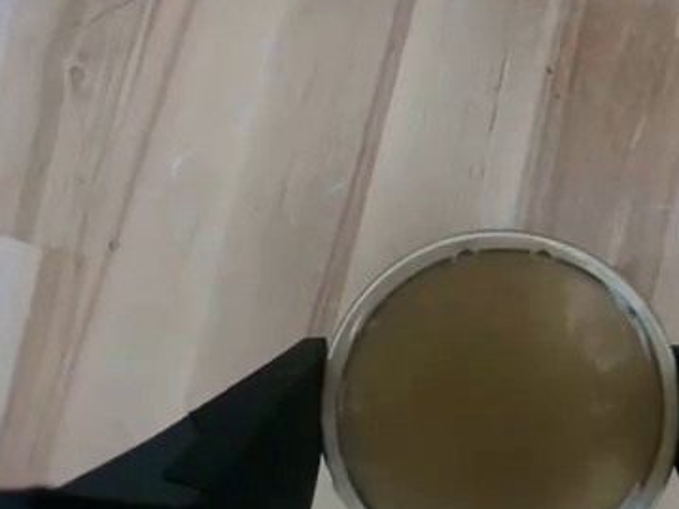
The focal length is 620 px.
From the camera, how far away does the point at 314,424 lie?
93mm

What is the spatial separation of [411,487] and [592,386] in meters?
0.033

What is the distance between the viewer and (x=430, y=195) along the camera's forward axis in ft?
0.682

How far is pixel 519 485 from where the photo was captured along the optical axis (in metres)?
0.095

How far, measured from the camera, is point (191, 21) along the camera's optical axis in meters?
0.224

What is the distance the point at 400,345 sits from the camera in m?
0.098

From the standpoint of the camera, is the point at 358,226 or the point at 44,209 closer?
the point at 358,226

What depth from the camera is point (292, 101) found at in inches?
8.54

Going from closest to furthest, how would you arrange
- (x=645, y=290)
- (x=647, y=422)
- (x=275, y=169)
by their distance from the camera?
(x=647, y=422)
(x=645, y=290)
(x=275, y=169)

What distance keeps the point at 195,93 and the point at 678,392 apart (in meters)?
0.185

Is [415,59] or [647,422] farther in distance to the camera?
[415,59]

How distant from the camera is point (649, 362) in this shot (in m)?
0.091

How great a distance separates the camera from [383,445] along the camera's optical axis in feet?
0.321

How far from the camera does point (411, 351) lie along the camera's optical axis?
0.321ft

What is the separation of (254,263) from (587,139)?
12.2 centimetres

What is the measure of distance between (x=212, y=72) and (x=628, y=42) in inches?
5.64

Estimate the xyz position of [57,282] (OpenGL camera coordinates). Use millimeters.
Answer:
(-96, -10, -232)

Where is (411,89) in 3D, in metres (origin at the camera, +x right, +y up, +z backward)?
(0.025, 0.056, -0.210)

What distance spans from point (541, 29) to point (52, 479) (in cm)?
23.2

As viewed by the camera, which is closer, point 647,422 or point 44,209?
point 647,422

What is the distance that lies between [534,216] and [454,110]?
0.149 ft

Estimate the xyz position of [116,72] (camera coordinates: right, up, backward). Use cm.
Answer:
(-7.6, 6.3, -22.8)

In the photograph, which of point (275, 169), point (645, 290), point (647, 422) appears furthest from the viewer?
point (275, 169)
